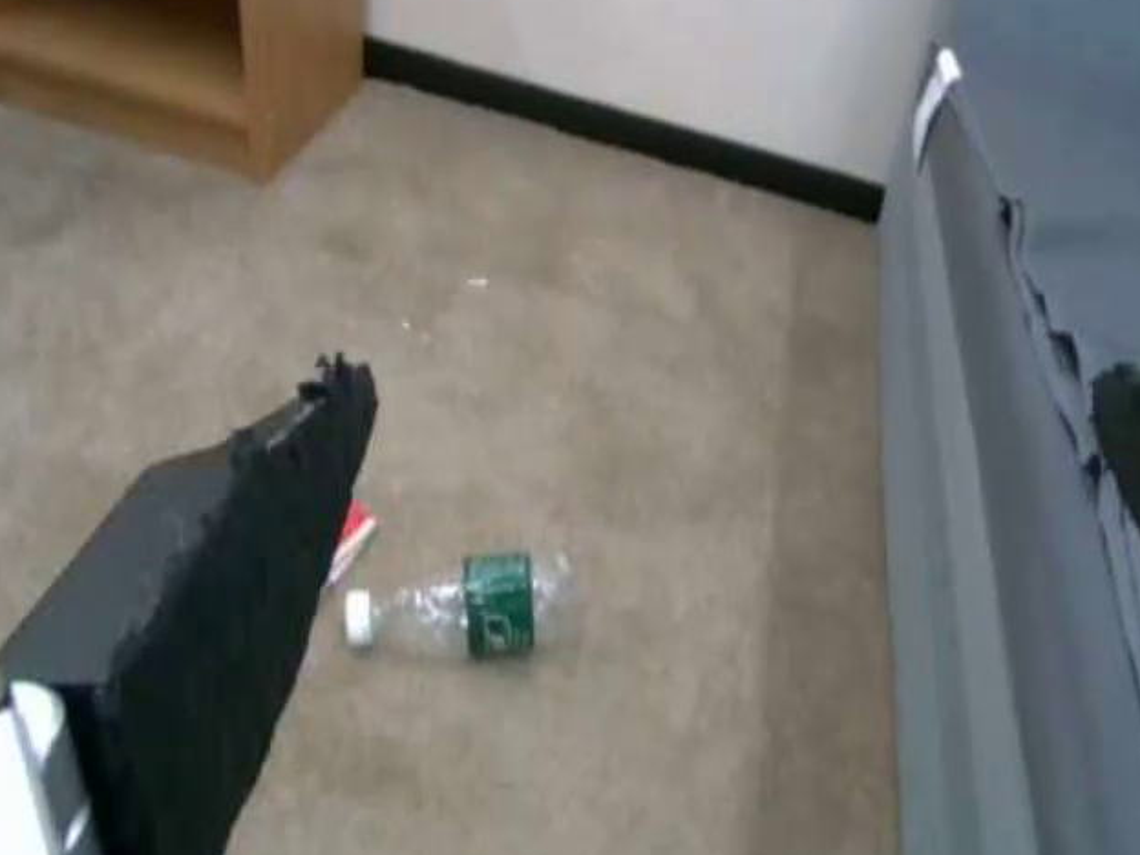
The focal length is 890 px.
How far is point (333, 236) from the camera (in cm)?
108.8
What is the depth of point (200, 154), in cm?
113.1
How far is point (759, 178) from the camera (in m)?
1.374
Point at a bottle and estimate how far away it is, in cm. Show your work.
Location: (510, 603)
Edge pixels: (346, 617), (576, 601)
Apparent size = √((576 - 346)² + (617 - 601)²) = 231 px
Actual size ≈ 19.6 cm
Distance from the camera = focal length · actual size / apparent size = 890 · 19.6 / 231 = 75.5 cm
